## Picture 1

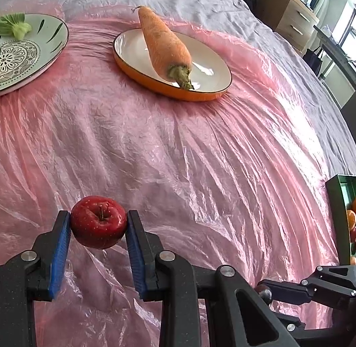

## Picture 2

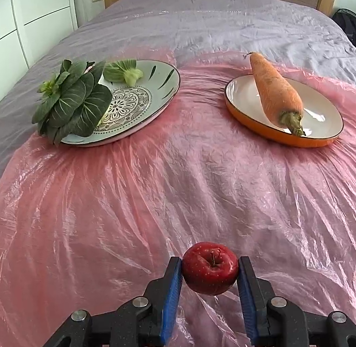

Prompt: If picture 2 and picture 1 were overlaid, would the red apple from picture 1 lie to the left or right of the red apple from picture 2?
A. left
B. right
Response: A. left

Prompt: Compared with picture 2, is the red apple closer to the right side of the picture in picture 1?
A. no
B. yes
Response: A. no

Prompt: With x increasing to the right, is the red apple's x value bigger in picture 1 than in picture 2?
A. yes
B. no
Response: B. no

